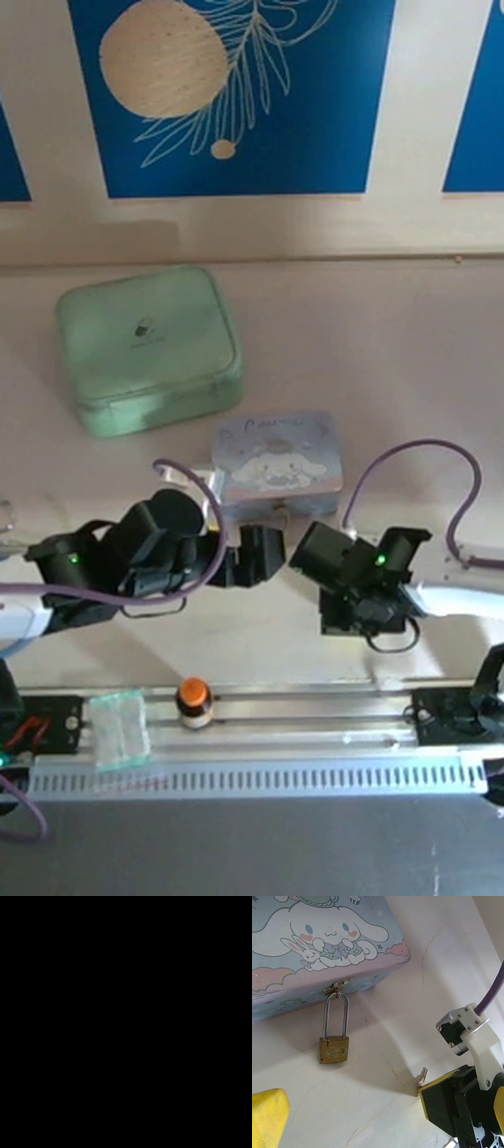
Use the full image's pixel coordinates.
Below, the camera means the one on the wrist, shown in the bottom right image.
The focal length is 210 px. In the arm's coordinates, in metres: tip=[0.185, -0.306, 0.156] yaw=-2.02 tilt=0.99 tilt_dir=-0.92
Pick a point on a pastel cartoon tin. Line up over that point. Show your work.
Pastel cartoon tin: at (298, 948)
Spot straight below the gripper: (311, 1100)
Gap right in the image ≈ -0.043 m
Gap up in the image ≈ 0.107 m
Image right, in the arm's axes = (cos(yaw), sin(yaw)) = (cos(-2.02), sin(-2.02)) = (-0.434, -0.901)
Image up, in the arm's axes = (-sin(yaw), cos(yaw)) = (0.901, -0.434)
Move = gap right × image right + gap up × image up = -0.043 × (-0.434, -0.901) + 0.107 × (0.901, -0.434) = (0.115, -0.008) m
New position = tip + move = (0.185, -0.306) + (0.115, -0.008) = (0.300, -0.314) m
Length of the move = √(0.115² + (-0.008)²) = 0.115 m
Lined up before the move (within 0.02 m)? 0.115 ≥ 0.02, so no
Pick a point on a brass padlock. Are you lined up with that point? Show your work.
Brass padlock: at (334, 1049)
Spot straight below the gripper: (311, 1100)
Gap right in the image ≈ 0.011 m
Gap up in the image ≈ 0.048 m
Image right, in the arm's axes = (cos(yaw), sin(yaw)) = (cos(-2.02), sin(-2.02)) = (-0.434, -0.901)
Image up, in the arm's axes = (-sin(yaw), cos(yaw)) = (0.901, -0.434)
Move = gap right × image right + gap up × image up = 0.011 × (-0.434, -0.901) + 0.048 × (0.901, -0.434) = (0.038, -0.031) m
New position = tip + move = (0.185, -0.306) + (0.038, -0.031) = (0.223, -0.337) m
Length of the move = √(0.038² + (-0.031)²) = 0.049 m
Lined up (within 0.02 m)? 0.049 ≥ 0.02, so no
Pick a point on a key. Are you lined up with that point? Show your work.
Key: at (423, 1076)
Spot straight below the gripper: (311, 1100)
Gap right in the image ≈ 0.147 m
Gap up in the image ≈ 0.031 m
Image right, in the arm's axes = (cos(yaw), sin(yaw)) = (cos(-2.02), sin(-2.02)) = (-0.434, -0.901)
Image up, in the arm's axes = (-sin(yaw), cos(yaw)) = (0.901, -0.434)
Move = gap right × image right + gap up × image up = 0.147 × (-0.434, -0.901) + 0.031 × (0.901, -0.434) = (-0.036, -0.146) m
New position = tip + move = (0.185, -0.306) + (-0.036, -0.146) = (0.149, -0.452) m
Length of the move = √((-0.036)² + (-0.146)²) = 0.150 m
Lined up (within 0.02 m)? 0.150 ≥ 0.02, so no
